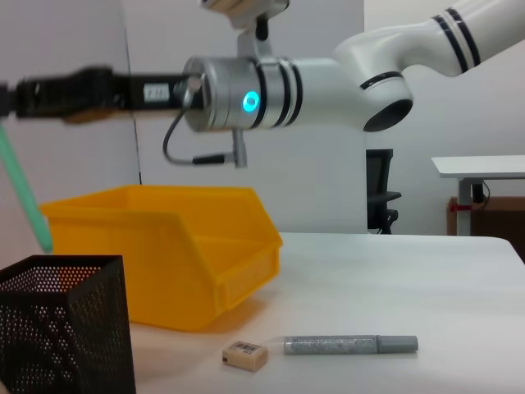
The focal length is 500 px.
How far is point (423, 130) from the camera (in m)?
2.57
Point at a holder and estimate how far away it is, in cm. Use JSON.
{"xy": [61, 329], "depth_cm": 29.3}
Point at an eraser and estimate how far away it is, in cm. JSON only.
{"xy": [244, 355], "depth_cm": 40.4}
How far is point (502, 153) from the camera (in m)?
2.52
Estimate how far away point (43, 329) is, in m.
0.30
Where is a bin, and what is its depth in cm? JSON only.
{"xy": [164, 246], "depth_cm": 45.4}
